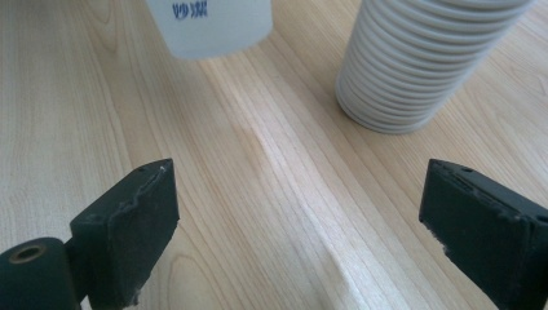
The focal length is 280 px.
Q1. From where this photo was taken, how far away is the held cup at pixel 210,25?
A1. 4.6 in

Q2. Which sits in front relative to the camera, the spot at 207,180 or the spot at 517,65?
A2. the spot at 207,180

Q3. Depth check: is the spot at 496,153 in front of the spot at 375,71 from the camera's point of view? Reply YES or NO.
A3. NO

